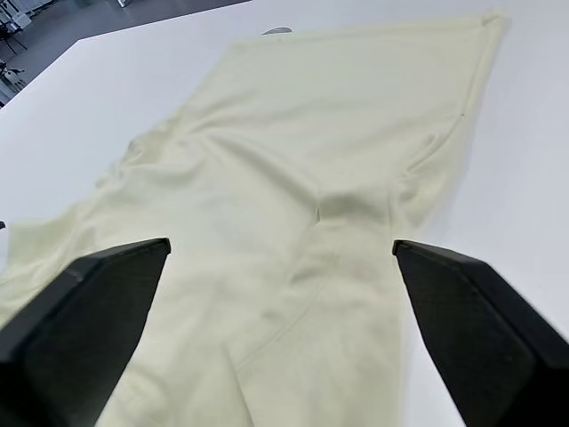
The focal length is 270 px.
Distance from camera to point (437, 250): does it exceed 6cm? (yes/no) yes
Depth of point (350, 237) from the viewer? roughly 7in
